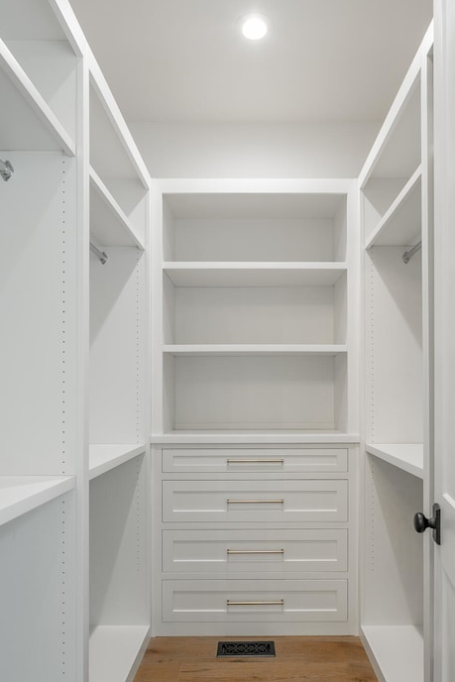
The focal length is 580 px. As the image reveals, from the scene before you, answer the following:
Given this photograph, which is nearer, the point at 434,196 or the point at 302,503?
the point at 434,196

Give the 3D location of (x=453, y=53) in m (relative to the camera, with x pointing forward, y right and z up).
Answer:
(1.22, 0.46, 0.58)

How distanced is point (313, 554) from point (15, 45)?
2230mm

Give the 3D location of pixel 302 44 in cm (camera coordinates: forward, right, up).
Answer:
(257, 32, 124)

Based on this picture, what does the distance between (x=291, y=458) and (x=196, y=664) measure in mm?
964

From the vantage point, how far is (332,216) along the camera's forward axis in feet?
10.6

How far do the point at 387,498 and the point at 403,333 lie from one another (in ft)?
2.50

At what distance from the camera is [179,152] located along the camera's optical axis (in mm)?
3300

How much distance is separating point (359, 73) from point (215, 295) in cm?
128

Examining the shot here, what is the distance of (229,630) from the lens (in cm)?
258

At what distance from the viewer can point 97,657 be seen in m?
2.28

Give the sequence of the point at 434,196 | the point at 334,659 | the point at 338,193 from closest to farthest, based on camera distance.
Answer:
1. the point at 434,196
2. the point at 334,659
3. the point at 338,193

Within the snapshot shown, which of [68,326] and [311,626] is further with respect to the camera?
[311,626]

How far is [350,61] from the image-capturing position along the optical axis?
2707 mm

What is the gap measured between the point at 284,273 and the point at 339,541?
1318 millimetres

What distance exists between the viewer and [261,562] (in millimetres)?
2620

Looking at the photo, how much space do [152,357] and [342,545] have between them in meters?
1.25

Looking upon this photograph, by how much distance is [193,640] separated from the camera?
2555mm

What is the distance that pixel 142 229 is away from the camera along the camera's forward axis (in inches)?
108

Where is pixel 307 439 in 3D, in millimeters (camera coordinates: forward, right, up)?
(2621, 368, -452)

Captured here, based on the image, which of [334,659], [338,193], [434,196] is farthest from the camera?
[338,193]

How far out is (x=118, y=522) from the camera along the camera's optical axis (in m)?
2.60
